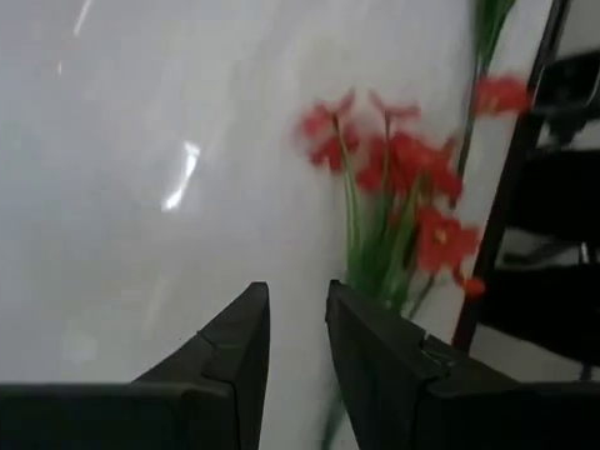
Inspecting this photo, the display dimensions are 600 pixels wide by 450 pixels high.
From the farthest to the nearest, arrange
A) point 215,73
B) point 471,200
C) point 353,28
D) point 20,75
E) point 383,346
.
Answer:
1. point 471,200
2. point 353,28
3. point 215,73
4. point 20,75
5. point 383,346

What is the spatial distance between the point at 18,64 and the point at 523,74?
35.5 cm

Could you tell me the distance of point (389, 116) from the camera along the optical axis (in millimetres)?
287

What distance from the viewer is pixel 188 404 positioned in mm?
35

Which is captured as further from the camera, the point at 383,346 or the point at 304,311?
the point at 304,311

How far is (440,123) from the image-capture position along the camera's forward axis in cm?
30.9

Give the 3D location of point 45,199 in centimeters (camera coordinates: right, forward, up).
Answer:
(-13.3, 20.0, 1.3)

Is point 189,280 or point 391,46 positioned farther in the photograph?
point 391,46

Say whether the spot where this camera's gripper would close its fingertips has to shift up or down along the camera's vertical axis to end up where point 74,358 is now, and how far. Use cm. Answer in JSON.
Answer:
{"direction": "down", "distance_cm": 5.4}

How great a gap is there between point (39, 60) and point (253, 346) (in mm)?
204

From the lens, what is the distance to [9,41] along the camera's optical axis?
188 millimetres

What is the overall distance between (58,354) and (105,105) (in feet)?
0.45

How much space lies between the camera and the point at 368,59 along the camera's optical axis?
0.911ft

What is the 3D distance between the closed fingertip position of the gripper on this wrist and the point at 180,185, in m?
0.14

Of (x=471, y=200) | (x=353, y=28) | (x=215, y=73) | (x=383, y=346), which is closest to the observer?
(x=383, y=346)

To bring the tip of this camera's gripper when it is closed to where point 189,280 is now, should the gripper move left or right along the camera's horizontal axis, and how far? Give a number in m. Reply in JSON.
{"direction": "left", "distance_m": 0.066}

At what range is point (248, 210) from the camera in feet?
0.82

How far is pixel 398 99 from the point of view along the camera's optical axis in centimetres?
29.1

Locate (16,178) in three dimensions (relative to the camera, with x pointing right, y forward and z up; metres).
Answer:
(-0.144, 0.194, 0.024)

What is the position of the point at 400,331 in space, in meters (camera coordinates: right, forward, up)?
(0.019, 0.078, -0.020)

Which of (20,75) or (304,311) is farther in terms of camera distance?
(304,311)

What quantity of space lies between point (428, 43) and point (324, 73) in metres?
0.09

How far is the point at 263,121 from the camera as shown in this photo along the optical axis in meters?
0.25

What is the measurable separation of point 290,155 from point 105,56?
0.12 meters

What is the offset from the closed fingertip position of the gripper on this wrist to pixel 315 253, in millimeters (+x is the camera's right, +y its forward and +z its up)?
(9, 162, 1)

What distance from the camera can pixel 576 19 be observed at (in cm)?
38.0

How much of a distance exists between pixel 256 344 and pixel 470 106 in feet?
0.99
